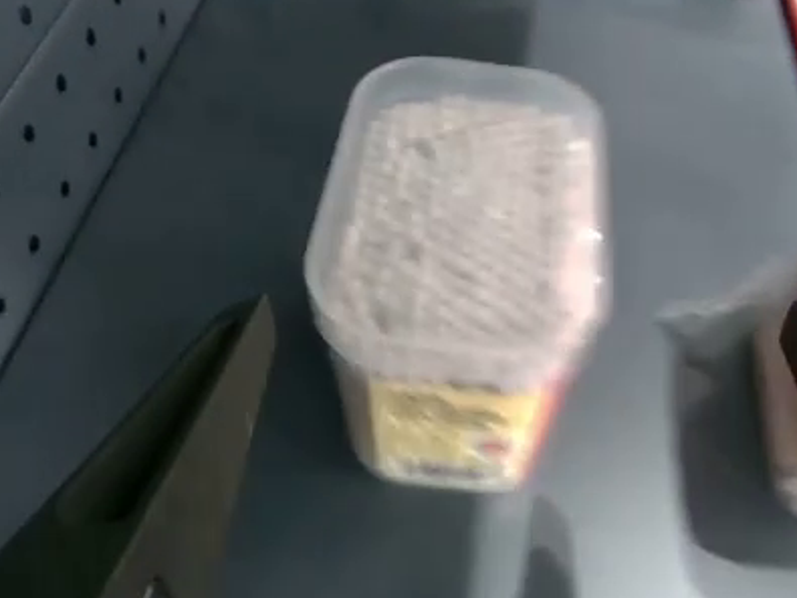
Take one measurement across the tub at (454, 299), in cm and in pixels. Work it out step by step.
Physical span ≈ 11.5 cm
Opposite edges: (434, 485), (481, 63)
Span in the image = √((481 − 434)² + (485 − 63)²) = 425 px
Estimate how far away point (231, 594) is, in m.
0.180
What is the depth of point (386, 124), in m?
0.158
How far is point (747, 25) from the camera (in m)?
0.343
